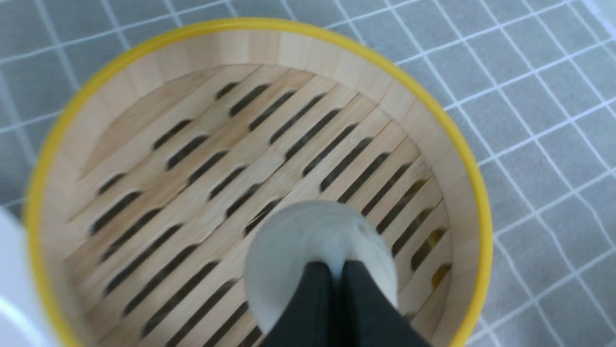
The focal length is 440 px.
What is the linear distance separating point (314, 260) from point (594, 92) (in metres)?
0.342

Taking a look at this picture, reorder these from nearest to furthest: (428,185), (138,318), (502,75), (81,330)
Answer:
(81,330)
(138,318)
(428,185)
(502,75)

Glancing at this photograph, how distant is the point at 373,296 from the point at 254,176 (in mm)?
170

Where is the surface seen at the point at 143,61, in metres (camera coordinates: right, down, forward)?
(-0.092, -0.064, 0.232)

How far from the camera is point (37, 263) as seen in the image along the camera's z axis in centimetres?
18.8

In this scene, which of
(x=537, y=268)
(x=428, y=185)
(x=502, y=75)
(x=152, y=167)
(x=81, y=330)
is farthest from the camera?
(x=502, y=75)

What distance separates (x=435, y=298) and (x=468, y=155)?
8.0cm

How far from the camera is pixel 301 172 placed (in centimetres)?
26.1

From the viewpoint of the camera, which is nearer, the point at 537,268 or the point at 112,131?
the point at 112,131

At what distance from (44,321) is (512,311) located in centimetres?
26.7

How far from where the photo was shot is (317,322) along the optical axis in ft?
0.278

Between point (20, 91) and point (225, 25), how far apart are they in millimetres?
146

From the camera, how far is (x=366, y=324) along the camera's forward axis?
0.275 ft

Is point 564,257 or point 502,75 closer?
point 564,257

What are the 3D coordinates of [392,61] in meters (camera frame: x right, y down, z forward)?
(0.058, -0.092, 0.336)

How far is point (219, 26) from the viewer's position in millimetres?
241

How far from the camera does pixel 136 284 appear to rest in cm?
22.6

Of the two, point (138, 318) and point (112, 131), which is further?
point (112, 131)

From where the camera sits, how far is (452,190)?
0.252 meters

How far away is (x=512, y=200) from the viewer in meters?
0.308

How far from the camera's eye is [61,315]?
184mm

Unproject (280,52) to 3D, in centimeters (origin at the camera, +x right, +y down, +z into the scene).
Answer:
(-2.2, -7.9, 26.7)

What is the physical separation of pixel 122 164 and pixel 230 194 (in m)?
0.061
